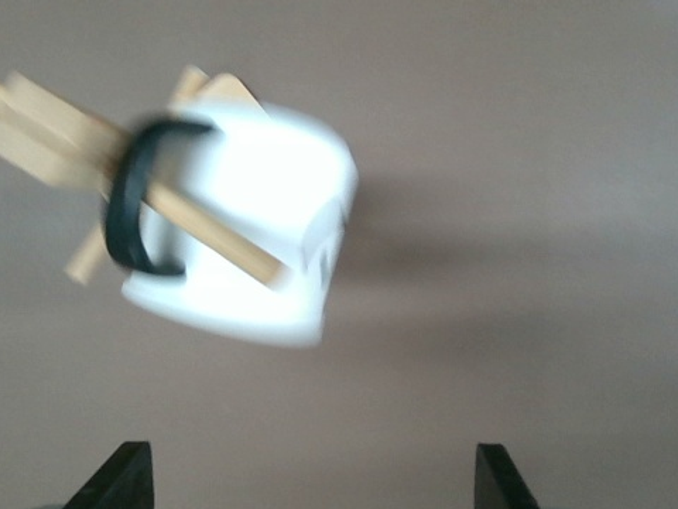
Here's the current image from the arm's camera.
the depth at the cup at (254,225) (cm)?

about 22.2 cm

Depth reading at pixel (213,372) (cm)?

about 51.7 cm

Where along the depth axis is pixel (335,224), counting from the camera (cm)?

about 25.5 cm

